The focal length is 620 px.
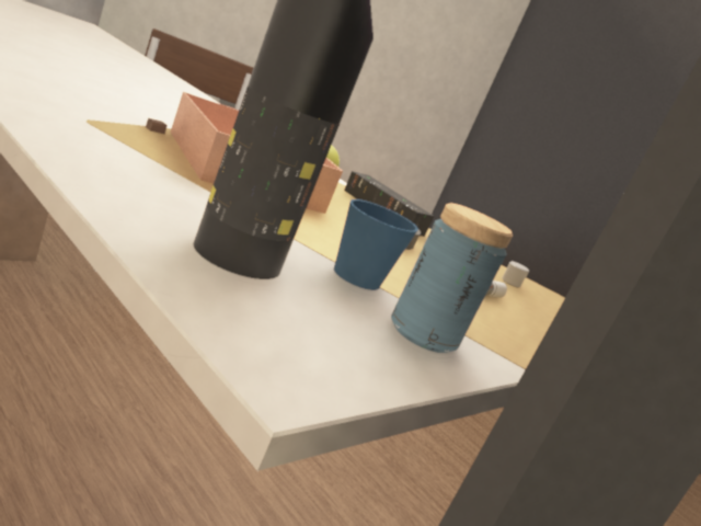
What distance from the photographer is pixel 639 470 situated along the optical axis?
0.44m

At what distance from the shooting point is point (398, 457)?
1.94 metres

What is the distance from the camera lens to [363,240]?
25.04 inches

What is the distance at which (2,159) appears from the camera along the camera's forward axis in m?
1.93

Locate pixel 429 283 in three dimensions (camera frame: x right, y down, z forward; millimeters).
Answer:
(71, 18, 559)

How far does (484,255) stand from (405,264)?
27.2 centimetres

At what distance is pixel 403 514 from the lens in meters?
1.69

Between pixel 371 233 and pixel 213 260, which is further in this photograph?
pixel 371 233

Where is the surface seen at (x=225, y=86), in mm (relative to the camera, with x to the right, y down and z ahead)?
(-507, -716, 2517)

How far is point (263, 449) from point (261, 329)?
0.423 feet

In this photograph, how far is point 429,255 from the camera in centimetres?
56.2

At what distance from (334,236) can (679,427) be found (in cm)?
45.6

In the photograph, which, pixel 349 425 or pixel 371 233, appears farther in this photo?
pixel 371 233

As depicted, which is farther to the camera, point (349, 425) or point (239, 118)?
point (239, 118)

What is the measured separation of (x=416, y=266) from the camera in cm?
57.7

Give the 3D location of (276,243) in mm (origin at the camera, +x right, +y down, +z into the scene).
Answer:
(-67, -17, 564)

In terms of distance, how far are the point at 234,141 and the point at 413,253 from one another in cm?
39.8

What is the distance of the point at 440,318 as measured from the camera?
56.1 centimetres

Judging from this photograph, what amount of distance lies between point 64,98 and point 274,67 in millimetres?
537

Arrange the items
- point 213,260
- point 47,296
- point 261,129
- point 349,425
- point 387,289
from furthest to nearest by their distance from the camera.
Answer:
point 47,296, point 387,289, point 213,260, point 261,129, point 349,425

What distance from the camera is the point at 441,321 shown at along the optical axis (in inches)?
22.11

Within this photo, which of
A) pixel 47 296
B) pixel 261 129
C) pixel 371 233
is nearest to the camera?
pixel 261 129

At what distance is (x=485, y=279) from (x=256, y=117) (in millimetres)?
245
